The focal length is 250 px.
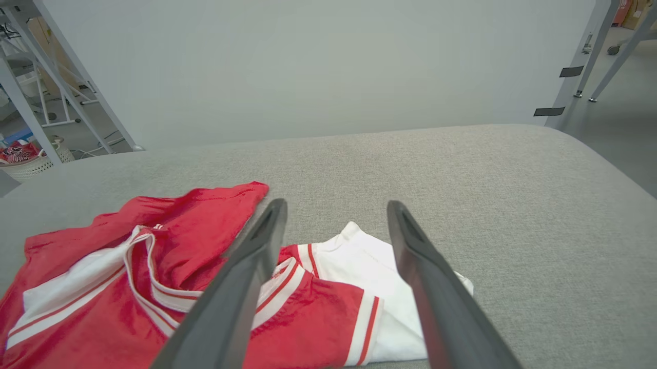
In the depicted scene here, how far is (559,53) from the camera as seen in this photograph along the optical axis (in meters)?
0.516

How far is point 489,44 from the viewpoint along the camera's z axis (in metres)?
0.523

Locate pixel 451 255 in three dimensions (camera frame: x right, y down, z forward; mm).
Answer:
(119, 69, 239)

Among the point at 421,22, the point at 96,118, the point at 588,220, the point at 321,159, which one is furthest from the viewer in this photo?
the point at 96,118

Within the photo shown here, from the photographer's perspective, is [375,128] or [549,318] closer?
[549,318]

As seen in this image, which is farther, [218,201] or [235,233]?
[218,201]

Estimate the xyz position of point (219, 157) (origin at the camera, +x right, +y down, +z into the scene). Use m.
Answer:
(-0.188, -0.045, 0.439)

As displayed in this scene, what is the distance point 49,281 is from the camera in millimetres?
243

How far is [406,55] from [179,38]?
52.5cm

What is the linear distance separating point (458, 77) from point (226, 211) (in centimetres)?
57.5

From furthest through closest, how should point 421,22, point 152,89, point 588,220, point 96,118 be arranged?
point 96,118 > point 152,89 > point 421,22 > point 588,220

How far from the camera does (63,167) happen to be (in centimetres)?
51.0

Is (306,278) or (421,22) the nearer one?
(306,278)

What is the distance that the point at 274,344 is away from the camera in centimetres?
18.9

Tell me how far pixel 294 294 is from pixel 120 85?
2.626ft

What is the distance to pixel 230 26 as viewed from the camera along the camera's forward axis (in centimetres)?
55.2

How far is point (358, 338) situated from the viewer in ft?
0.586

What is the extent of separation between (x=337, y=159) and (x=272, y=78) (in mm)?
353

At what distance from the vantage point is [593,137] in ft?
3.577

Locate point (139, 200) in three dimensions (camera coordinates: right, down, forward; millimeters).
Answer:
(-233, 21, 307)

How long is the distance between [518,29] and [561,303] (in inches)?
21.65

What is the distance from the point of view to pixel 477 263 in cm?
23.1

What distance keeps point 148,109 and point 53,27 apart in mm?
277
